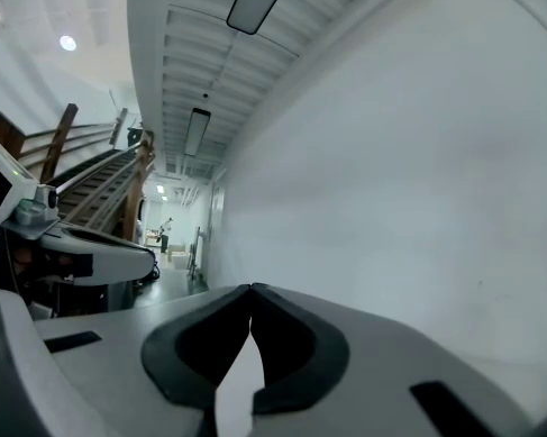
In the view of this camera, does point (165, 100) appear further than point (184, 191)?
No

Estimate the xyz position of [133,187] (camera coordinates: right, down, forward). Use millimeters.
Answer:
(-2017, -409, 1936)

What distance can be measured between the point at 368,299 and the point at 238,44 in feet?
6.953

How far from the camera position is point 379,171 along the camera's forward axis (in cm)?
67.0

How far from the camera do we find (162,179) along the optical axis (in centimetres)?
401.8

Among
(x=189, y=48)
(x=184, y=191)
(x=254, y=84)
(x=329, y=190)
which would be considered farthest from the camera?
(x=184, y=191)

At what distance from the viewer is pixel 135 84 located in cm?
112.0

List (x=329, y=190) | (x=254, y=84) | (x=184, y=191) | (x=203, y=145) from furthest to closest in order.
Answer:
(x=184, y=191), (x=203, y=145), (x=254, y=84), (x=329, y=190)

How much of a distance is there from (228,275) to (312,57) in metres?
2.617

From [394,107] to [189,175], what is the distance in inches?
177.17

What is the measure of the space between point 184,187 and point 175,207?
63.8 centimetres

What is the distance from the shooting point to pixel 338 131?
34.02 inches

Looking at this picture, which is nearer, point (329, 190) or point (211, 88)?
point (329, 190)

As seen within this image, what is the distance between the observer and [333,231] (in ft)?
2.882

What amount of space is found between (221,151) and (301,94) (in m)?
2.555

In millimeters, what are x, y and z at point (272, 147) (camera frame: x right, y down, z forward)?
(-2, -667, 1516)

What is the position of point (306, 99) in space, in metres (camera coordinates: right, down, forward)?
(0.272, -0.899, 1.110)

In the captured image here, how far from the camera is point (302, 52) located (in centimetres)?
115.1

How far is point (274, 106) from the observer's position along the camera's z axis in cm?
154.9

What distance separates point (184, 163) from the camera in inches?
144.79

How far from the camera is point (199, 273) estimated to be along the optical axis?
405.5 cm

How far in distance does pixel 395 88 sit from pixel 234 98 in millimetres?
1941

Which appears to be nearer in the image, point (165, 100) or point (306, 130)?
point (306, 130)
